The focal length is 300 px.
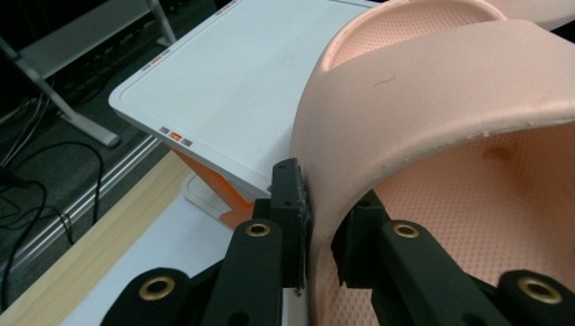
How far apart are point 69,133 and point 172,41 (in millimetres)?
824

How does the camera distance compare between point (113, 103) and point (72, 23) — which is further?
point (72, 23)

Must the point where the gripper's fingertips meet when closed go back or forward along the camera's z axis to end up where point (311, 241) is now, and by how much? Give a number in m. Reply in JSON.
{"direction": "back", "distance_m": 0.031}

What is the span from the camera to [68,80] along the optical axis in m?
1.81

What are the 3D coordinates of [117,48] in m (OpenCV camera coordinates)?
(-1.151, -0.778, 1.975)

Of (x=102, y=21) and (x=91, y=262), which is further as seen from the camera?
(x=102, y=21)

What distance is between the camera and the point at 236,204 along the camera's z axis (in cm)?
25.4

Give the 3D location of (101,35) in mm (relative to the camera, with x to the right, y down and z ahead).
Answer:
(-987, -674, 1545)

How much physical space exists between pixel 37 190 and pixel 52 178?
0.08 meters

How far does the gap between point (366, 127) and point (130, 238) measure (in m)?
0.41

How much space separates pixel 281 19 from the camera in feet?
1.03

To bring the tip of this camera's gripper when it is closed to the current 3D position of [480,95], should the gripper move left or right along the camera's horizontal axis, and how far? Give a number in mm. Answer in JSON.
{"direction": "right", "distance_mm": 37}

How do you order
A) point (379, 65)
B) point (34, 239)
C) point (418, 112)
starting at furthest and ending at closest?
point (34, 239)
point (379, 65)
point (418, 112)

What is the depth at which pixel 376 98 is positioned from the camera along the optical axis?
8.8 centimetres

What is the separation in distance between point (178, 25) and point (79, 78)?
2.415ft

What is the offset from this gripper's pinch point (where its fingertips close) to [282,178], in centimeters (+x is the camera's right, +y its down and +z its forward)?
(-1.1, -0.3, -1.9)

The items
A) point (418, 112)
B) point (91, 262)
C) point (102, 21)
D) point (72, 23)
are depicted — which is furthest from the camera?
point (102, 21)

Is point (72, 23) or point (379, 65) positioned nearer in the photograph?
point (379, 65)

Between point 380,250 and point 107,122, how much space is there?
1789 millimetres

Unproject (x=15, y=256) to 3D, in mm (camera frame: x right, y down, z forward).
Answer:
(-1085, 369, 1168)

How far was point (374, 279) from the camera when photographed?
0.08 m

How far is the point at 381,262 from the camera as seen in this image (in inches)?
2.92

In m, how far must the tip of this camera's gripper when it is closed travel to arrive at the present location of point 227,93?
0.17

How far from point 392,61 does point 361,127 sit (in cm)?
2.7

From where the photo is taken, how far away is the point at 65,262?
0.39 meters

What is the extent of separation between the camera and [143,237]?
14.71 inches

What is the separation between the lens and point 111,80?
1.77 meters
